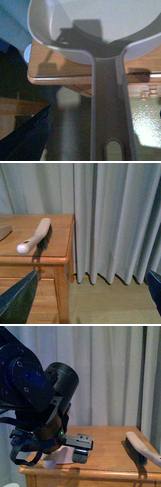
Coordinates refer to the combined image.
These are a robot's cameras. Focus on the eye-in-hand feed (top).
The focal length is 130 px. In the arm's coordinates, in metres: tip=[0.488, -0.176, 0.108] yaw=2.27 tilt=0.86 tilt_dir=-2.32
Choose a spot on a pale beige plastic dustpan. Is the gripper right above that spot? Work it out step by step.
Pale beige plastic dustpan: at (115, 20)
Where the gripper would land: (106, 111)
Error right in the picture: about 0.012 m
Error up in the picture: about 0.144 m
Picture right, in the arm's axes = (cos(yaw), sin(yaw)) = (cos(2.27), sin(2.27)) = (-0.644, 0.765)
Picture up, in the arm's axes = (-sin(yaw), cos(yaw)) = (-0.765, -0.644)
Move = error right * picture right + error up * picture up = 0.012 * (-0.644, 0.765) + 0.144 * (-0.765, -0.644) = (-0.118, -0.084) m
New position = tip + move = (0.488, -0.176) + (-0.118, -0.084) = (0.370, -0.260) m
Distance to move = sqrt((-0.118)^2 + (-0.084)^2) = 0.145 m
Lined up (within 0.02 m)? 0.145 >= 0.02, so no
